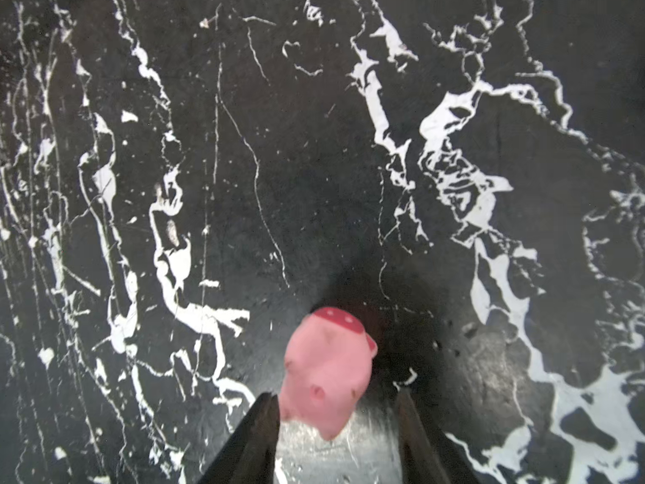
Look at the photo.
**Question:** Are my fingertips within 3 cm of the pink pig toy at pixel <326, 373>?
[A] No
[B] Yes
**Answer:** [B] Yes

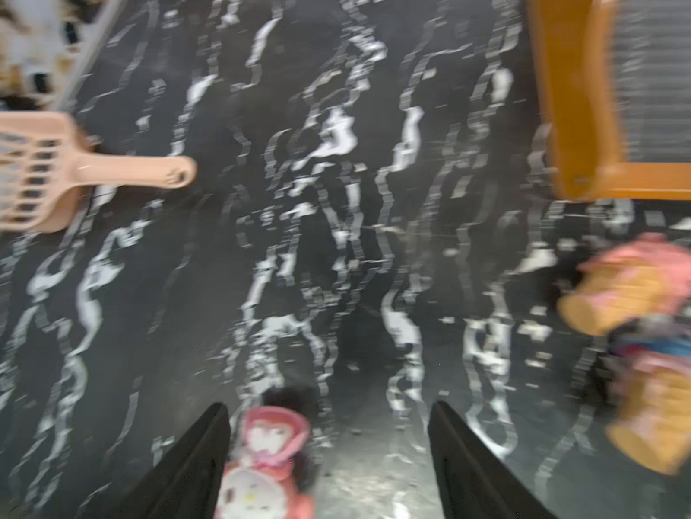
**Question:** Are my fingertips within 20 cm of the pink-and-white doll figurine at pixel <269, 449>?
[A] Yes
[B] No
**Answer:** [A] Yes

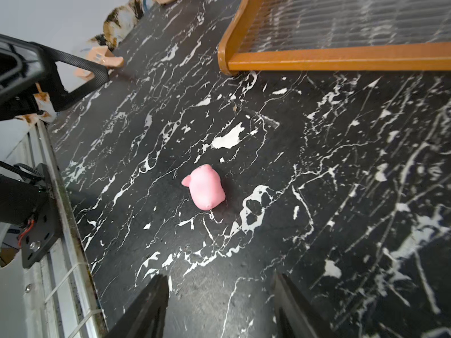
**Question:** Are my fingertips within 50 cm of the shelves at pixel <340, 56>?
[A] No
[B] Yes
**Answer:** [B] Yes

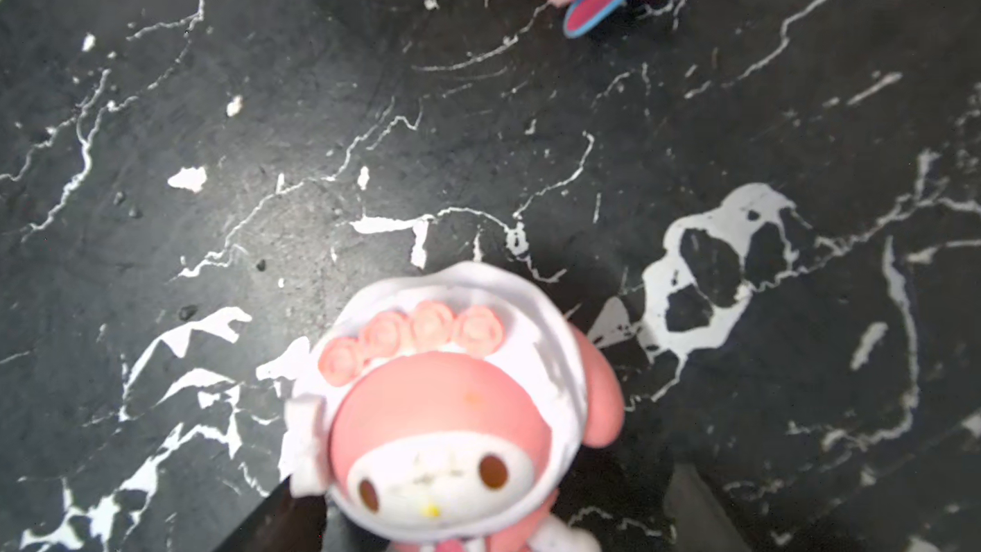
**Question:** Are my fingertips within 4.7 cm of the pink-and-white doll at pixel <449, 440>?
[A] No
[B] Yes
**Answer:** [B] Yes

